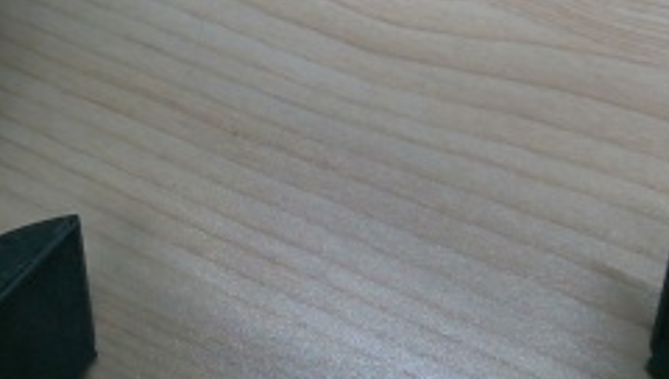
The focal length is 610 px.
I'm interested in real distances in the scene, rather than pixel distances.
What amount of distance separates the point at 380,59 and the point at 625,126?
0.049 metres

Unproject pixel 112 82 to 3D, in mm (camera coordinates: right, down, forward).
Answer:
(-45, -22, 121)

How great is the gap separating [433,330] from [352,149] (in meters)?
0.037

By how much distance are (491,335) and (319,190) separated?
3.9 cm

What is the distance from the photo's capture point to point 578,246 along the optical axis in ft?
0.353

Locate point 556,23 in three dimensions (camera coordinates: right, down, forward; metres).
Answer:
(0.047, -0.035, 0.129)

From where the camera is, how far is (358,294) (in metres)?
0.103

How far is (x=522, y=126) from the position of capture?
0.388 ft

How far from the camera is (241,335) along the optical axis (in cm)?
9.9

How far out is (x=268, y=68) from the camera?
0.405ft

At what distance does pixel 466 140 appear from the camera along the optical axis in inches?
4.59

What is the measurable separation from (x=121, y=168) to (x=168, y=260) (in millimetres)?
21

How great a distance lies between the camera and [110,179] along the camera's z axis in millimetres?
112

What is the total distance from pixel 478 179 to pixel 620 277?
0.029m

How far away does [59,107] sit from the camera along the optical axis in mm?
118

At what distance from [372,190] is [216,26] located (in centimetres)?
5.0

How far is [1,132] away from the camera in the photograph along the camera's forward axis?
0.116 m

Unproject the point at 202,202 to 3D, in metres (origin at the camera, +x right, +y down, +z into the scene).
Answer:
(-0.024, 0.002, 0.110)
